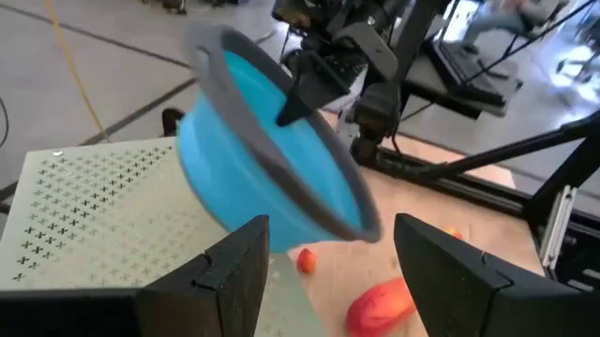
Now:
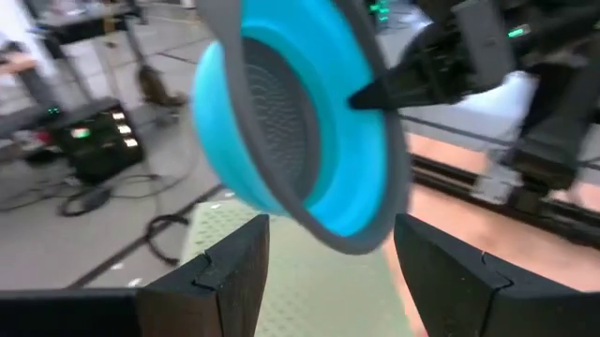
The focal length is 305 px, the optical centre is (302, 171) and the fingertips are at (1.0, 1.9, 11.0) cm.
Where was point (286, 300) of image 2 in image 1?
[160, 249]
